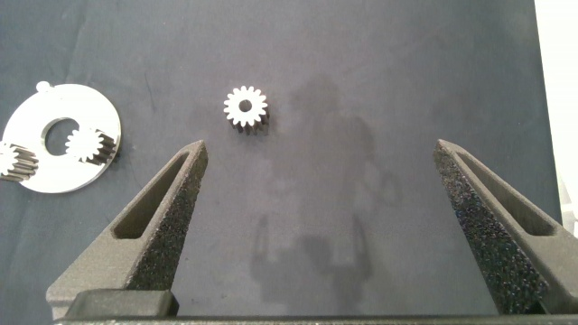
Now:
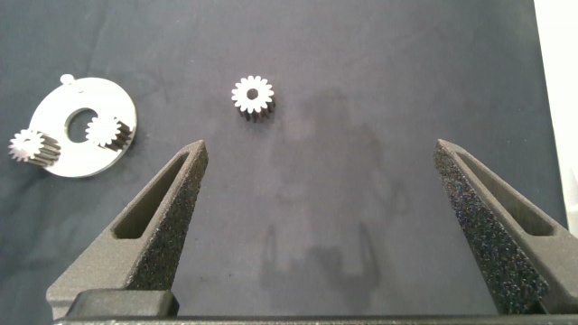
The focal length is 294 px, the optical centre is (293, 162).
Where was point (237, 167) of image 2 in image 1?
[229, 182]
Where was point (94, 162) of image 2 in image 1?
[74, 176]
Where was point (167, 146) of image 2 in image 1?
[154, 159]
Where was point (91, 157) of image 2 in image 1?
[72, 171]
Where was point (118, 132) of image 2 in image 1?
[101, 146]
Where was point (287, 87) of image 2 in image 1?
[282, 97]
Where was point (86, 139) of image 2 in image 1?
[66, 152]
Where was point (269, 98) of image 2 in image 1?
[263, 110]
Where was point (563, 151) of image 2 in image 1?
[561, 166]
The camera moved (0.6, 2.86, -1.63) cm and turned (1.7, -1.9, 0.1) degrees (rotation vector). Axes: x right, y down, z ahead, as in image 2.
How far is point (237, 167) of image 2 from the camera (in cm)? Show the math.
Match in image 1: (229, 182)
Lens distortion: small
With the camera's turn undone = (229, 182) rotated by (-1.7, 1.9, -0.1) degrees = (239, 191)
Shift in y = 191 - 167 = 24 px
Pixels from centre = 191 - 162 = 29 px
Depth = (focal length * move down - pixels from centre * move ahead) / shift = (294 * 2.86 - 29 * (-1.63)) / 24 = (840.84 - (-47.27)) / 24 = 888.11 / 24 = 37.0 cm
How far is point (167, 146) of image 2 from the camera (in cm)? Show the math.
Match in image 1: (154, 159)
Lens distortion: small
With the camera's turn undone = (154, 159) rotated by (-1.7, 1.9, -0.1) degrees = (166, 168)
Shift in y = 168 - 146 = 22 px
Pixels from centre = 168 - 162 = 6 px
Depth = (focal length * move down - pixels from centre * move ahead) / shift = (294 * 2.86 - 6 * (-1.63)) / 22 = (840.84 - (-9.78)) / 22 = 850.62 / 22 = 38.7 cm
